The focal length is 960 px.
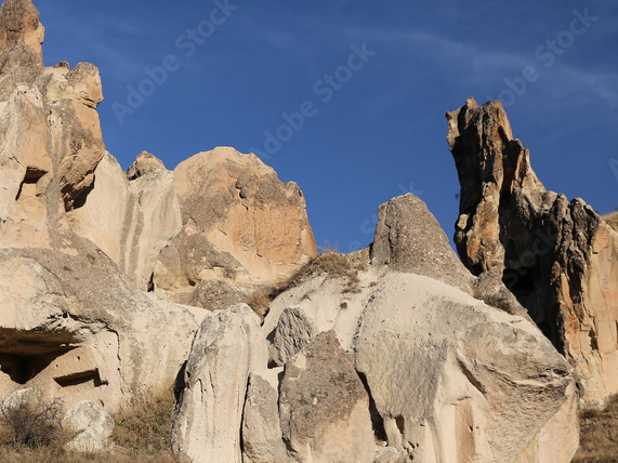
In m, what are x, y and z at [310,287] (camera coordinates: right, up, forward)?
(0.01, -0.85, 14.53)

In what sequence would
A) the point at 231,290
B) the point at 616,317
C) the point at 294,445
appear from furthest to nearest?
the point at 616,317
the point at 231,290
the point at 294,445

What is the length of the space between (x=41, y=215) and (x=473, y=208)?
781 inches

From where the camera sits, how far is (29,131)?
1500 centimetres

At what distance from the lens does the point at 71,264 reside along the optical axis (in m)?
14.3

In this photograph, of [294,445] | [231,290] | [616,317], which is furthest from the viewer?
[616,317]

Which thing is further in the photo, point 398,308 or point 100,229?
point 100,229

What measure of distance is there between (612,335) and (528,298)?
2979 millimetres

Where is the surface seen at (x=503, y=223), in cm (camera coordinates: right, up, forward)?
(601, 24, 3024)

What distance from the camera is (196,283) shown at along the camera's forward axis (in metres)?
20.4

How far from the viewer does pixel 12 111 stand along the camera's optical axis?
1485 centimetres

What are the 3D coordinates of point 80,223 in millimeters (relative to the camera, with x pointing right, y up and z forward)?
(-4260, 156, 17648)

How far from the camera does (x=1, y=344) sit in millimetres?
14027

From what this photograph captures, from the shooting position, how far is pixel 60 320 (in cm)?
1373

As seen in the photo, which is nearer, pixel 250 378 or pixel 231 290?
pixel 250 378

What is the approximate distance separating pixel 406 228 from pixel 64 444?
19.6 feet

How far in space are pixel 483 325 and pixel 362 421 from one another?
1.94m

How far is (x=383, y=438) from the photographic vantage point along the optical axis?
39.6 ft

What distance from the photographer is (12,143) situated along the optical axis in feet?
48.3

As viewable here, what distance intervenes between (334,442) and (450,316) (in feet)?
7.32

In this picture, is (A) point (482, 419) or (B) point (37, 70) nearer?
(A) point (482, 419)

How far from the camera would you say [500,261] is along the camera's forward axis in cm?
2935

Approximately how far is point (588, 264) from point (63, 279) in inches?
591
